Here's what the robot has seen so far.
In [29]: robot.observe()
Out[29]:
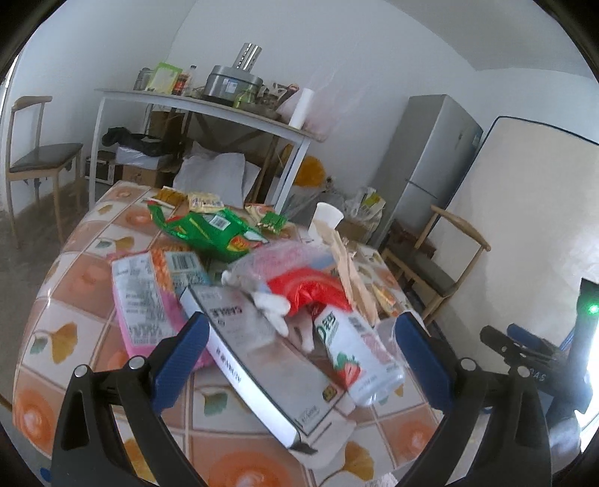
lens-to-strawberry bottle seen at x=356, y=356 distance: 22.5cm
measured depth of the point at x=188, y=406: 15.2cm
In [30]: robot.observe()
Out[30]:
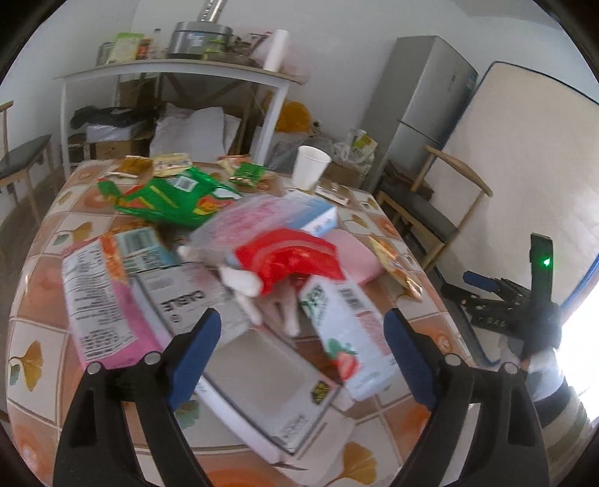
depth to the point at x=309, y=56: 142.1cm
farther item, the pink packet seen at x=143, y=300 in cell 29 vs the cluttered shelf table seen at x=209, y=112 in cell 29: The cluttered shelf table
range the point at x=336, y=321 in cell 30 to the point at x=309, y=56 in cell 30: 210.6cm
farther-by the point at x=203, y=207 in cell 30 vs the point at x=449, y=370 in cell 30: 25.7cm
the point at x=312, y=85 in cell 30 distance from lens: 162.0cm
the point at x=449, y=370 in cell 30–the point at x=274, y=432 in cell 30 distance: 12.3cm
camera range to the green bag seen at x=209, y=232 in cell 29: 39.2cm
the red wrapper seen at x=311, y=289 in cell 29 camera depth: 26.5cm
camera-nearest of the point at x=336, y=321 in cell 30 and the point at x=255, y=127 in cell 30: The point at x=336, y=321 in cell 30
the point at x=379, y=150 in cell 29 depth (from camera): 203.6cm
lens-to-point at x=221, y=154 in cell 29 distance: 135.5cm
